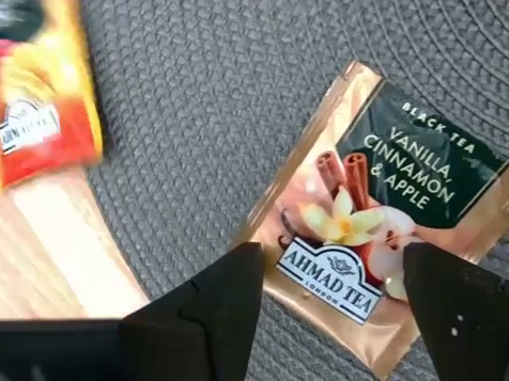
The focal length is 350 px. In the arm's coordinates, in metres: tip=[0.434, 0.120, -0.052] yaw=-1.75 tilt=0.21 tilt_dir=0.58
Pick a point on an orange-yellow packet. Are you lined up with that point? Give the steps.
Orange-yellow packet: at (25, 80)
Spot straight below the gripper: (334, 249)
Offset right in the picture ≈ -0.118 m
Offset up in the picture ≈ 0.055 m
Picture right, in the arm's axes = (cos(yaw), sin(yaw)) = (cos(-1.75), sin(-1.75)) = (-0.178, -0.984)
Picture up, in the arm's axes = (-sin(yaw), cos(yaw)) = (0.984, -0.178)
Move = offset right × picture right + offset up × picture up = -0.118 × (-0.178, -0.984) + 0.055 × (0.984, -0.178) = (0.075, 0.106) m
Target = tip + move = (0.434, 0.120) + (0.075, 0.106) = (0.509, 0.226) m
Distance to move = √(0.075² + 0.106²) = 0.130 m
Lined up (within 0.02 m)? 0.130 ≥ 0.02, so no
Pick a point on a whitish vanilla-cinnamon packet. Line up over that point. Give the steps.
Whitish vanilla-cinnamon packet: at (390, 183)
Spot straight below the gripper: (334, 249)
Offset right in the picture ≈ 0.016 m
Offset up in the picture ≈ 0.021 m
Picture right, in the arm's axes = (cos(yaw), sin(yaw)) = (cos(-1.75), sin(-1.75)) = (-0.178, -0.984)
Picture up, in the arm's axes = (-sin(yaw), cos(yaw)) = (0.984, -0.178)
Move = offset right × picture right + offset up × picture up = 0.016 × (-0.178, -0.984) + 0.021 × (0.984, -0.178) = (0.018, -0.019) m
Target = tip + move = (0.434, 0.120) + (0.018, -0.019) = (0.452, 0.101) m
Distance to move = √(0.018² + (-0.019)²) = 0.026 m
Already lined up (within 0.02 m)? 0.026 ≥ 0.02, so no
